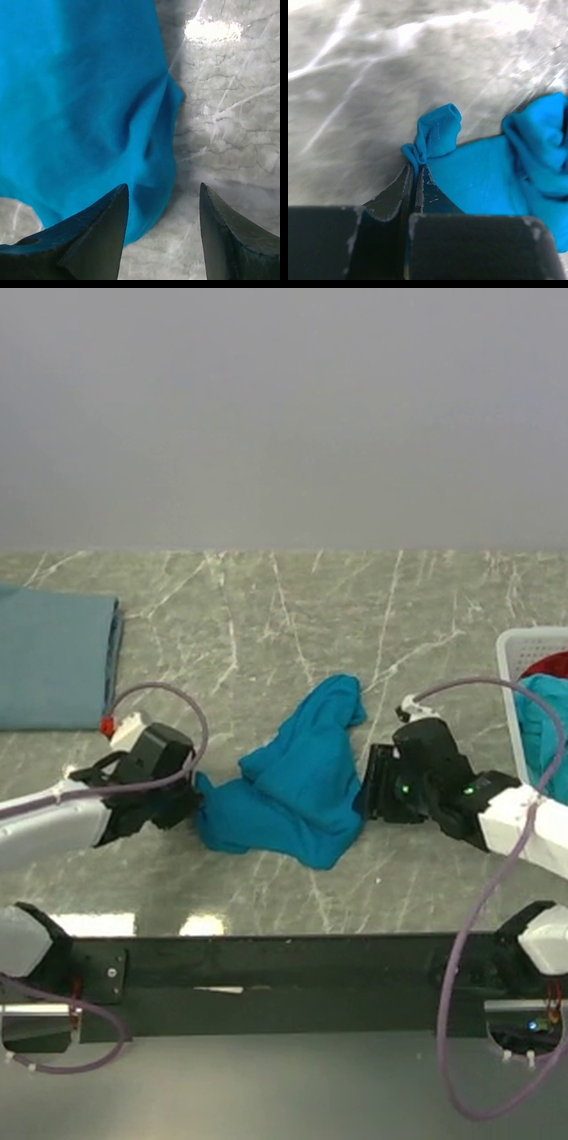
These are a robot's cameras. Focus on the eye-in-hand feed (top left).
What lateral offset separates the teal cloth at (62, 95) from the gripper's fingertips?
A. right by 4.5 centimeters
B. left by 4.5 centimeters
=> B.
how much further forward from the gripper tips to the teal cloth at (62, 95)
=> 2.1 centimeters
